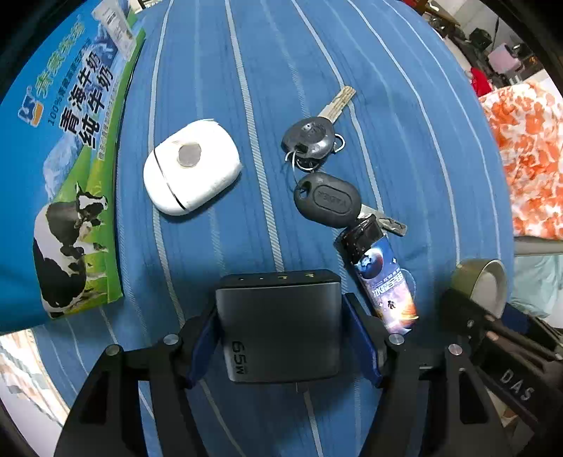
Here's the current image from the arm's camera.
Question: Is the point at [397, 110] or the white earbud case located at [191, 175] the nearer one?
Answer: The white earbud case located at [191, 175]

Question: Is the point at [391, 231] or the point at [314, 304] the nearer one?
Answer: The point at [314, 304]

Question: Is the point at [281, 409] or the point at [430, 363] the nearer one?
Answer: The point at [430, 363]

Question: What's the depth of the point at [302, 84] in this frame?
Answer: 13.7cm

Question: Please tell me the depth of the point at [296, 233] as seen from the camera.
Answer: 13.6cm

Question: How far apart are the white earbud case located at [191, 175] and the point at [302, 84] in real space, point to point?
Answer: 11.0cm

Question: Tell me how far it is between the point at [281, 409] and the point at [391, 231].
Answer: 16.1cm

